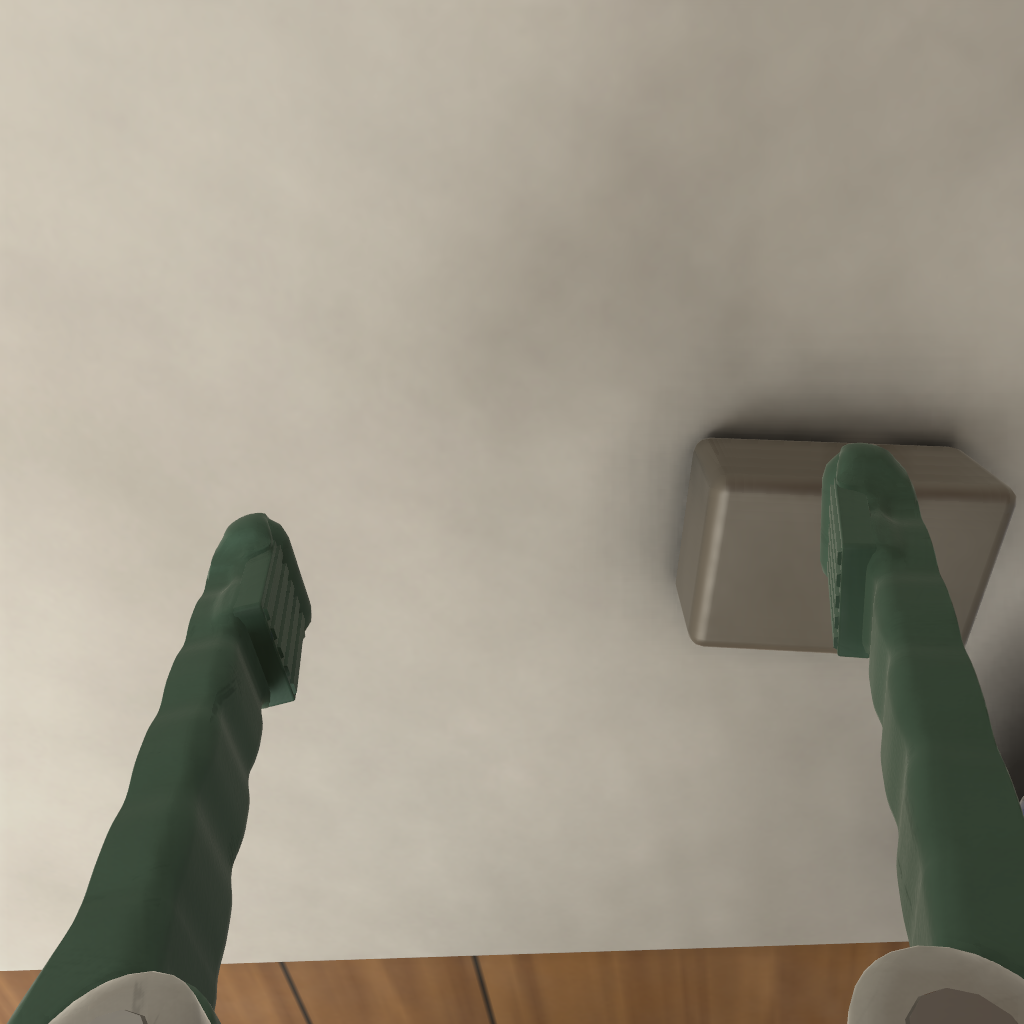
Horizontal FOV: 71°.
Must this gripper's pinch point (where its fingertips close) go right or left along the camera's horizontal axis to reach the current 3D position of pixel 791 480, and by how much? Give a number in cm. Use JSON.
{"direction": "right", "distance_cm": 8.3}

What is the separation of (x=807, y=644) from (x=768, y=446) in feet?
0.241

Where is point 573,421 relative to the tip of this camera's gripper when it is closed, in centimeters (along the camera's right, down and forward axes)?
(1.5, -4.1, 10.2)

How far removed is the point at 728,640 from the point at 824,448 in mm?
78

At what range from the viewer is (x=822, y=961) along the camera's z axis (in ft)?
1.450

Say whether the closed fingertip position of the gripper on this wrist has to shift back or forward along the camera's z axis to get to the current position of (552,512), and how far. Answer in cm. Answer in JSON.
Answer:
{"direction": "forward", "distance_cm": 12.0}

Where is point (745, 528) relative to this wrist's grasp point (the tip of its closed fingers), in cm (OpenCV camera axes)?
(7.0, -0.1, 6.8)

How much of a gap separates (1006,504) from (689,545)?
102 mm

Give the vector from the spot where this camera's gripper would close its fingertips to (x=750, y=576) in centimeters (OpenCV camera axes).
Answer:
(7.4, 1.6, 7.5)

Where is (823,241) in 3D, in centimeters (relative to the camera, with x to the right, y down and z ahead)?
(10.6, -9.2, 24.5)

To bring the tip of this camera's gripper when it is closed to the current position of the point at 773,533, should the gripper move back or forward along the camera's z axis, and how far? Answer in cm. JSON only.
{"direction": "forward", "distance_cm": 6.8}

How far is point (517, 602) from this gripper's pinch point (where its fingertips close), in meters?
0.144

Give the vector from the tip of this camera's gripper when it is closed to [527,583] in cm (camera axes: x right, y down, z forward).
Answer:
(-0.2, 2.5, 13.5)

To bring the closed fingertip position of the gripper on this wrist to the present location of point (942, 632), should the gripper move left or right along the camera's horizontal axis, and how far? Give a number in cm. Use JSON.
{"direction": "right", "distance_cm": 5.5}

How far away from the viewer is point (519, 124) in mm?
236

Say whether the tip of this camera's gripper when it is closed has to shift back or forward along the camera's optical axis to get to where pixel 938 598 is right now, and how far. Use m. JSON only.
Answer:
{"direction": "back", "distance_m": 0.063}

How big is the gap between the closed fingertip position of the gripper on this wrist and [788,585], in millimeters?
118

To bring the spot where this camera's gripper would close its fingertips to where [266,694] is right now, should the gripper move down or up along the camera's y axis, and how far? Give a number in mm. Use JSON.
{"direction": "down", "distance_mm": 32}

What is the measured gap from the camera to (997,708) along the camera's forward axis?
324 millimetres

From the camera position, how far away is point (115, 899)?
3.42 inches
